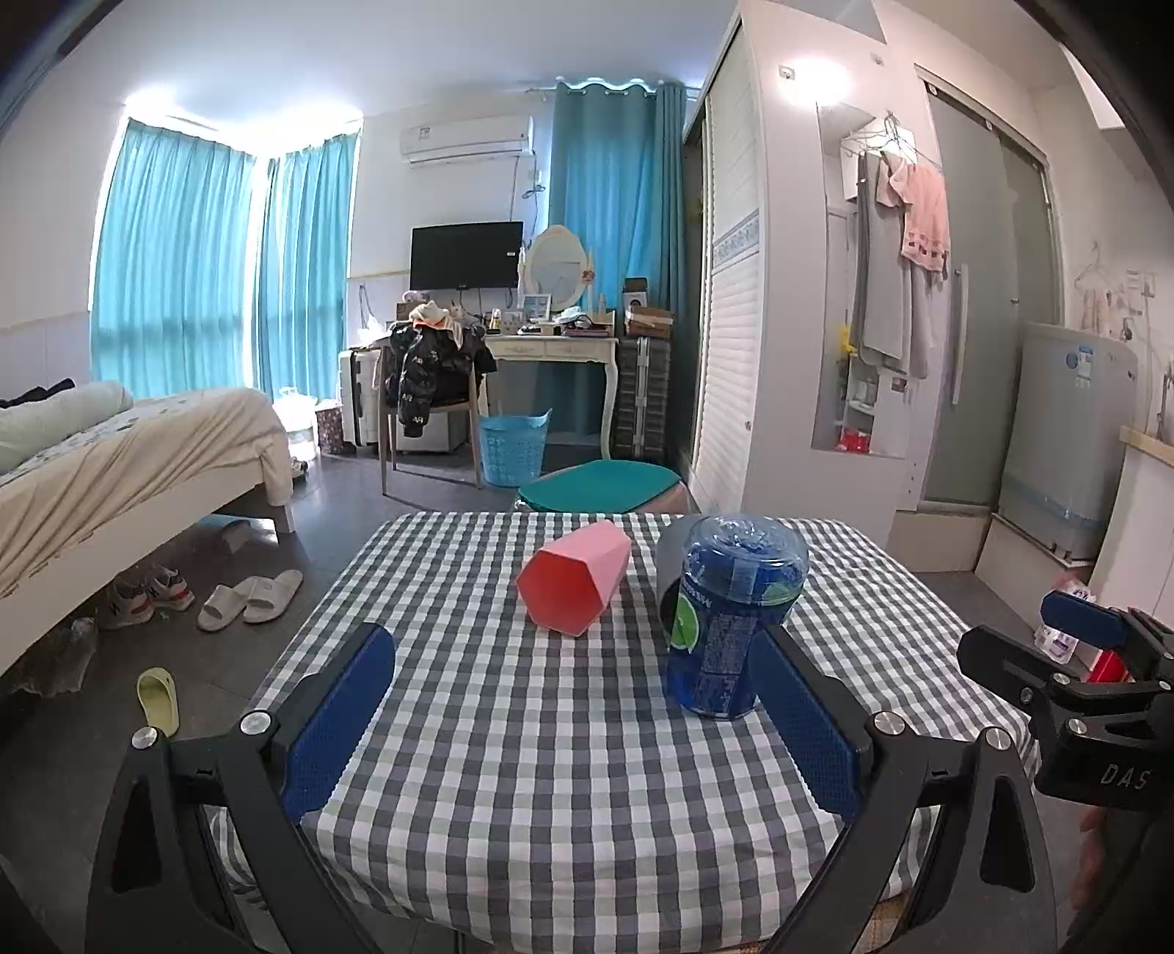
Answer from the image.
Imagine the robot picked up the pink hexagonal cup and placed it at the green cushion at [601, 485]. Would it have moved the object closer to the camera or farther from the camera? Farther.
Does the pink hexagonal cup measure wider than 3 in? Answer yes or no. No.
